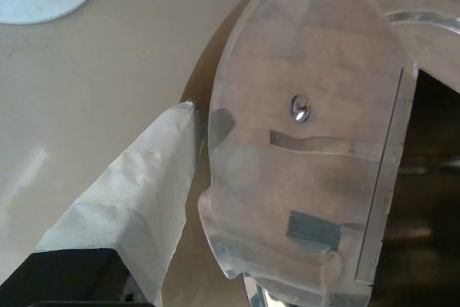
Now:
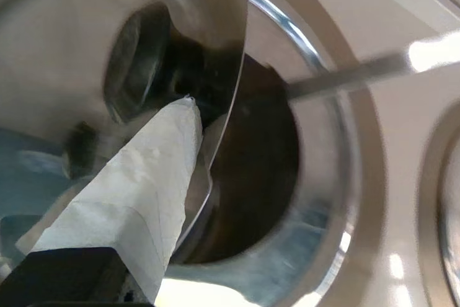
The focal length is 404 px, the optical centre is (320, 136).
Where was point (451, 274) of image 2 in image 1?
out of view
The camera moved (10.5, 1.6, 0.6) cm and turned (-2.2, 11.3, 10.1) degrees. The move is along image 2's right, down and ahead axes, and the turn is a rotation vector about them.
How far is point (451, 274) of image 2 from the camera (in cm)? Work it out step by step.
In image 1: out of view, so can't triangulate
Estimated depth ≈ 35.3 cm
